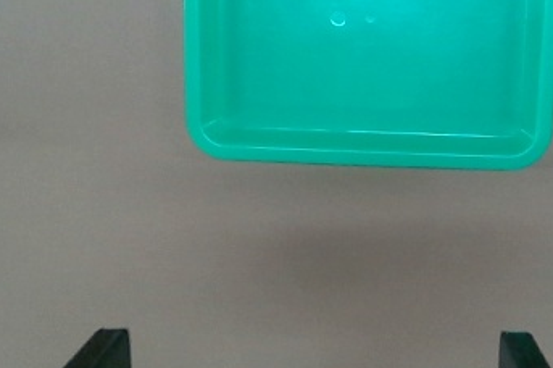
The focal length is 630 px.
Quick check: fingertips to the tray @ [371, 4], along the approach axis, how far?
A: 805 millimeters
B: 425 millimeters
B
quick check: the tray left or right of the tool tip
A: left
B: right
B
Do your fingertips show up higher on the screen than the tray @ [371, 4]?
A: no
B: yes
A
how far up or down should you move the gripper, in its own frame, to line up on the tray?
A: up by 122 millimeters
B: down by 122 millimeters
A
